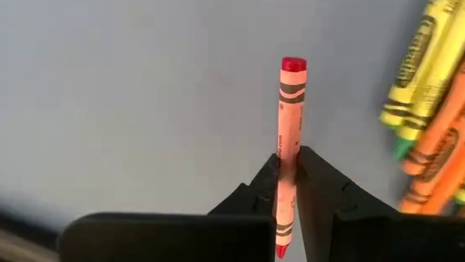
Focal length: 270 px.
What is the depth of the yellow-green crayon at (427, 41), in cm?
10.4
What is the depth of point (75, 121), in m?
0.175
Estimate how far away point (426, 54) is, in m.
0.111
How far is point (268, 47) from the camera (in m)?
0.130
